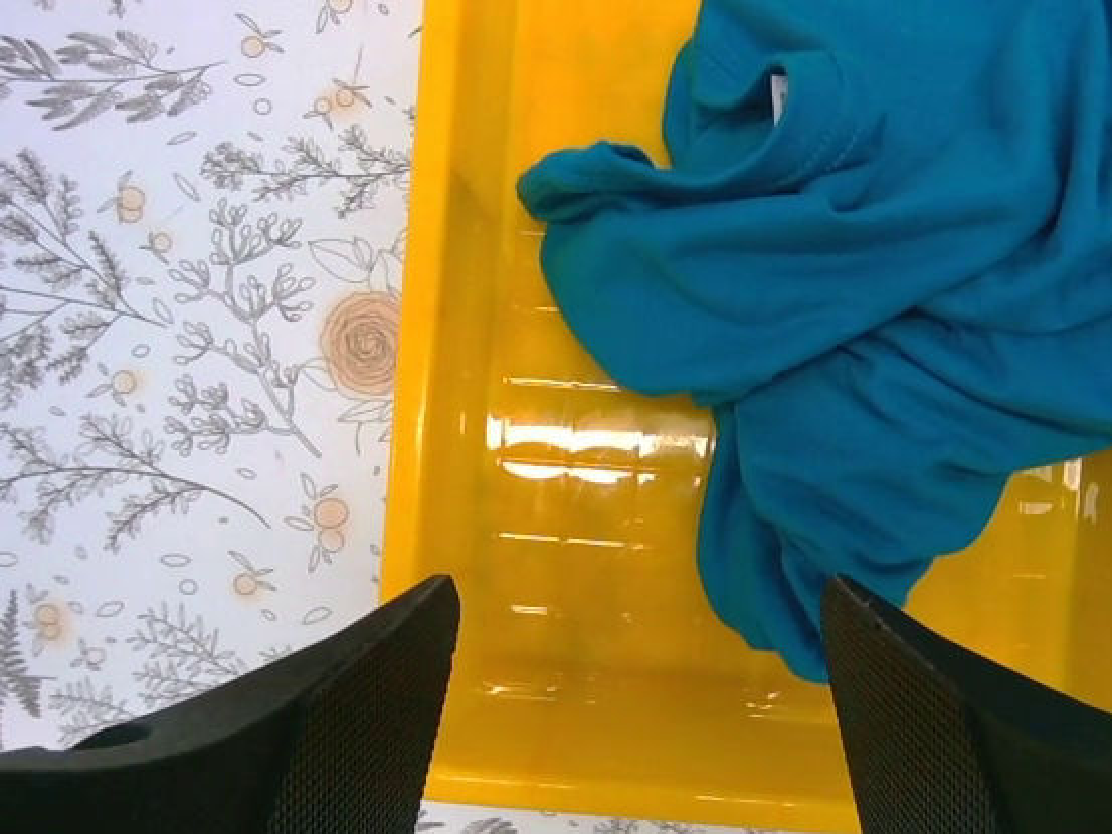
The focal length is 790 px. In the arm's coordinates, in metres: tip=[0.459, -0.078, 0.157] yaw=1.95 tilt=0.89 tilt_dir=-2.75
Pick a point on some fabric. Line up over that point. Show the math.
Fabric: pixel (998, 246)
Spot straight below the gripper: (647, 552)
Gap right in the image: about 0.094 m
Gap up in the image: about 0.086 m
Image right, in the arm's axes = (cos(yaw), sin(yaw)) = (cos(1.95), sin(1.95)) = (-0.370, 0.929)
Image up, in the arm's axes = (-sin(yaw), cos(yaw)) = (-0.929, -0.370)
Move = gap right * image right + gap up * image up = 0.094 * (-0.370, 0.929) + 0.086 * (-0.929, -0.370) = (-0.115, 0.056) m
Target = tip + move = (0.459, -0.078) + (-0.115, 0.056) = (0.344, -0.022) m
Distance to move = sqrt((-0.115)^2 + 0.056^2) = 0.128 m
Lined up to begin with (within 0.02 m)? 0.128 >= 0.02, so no
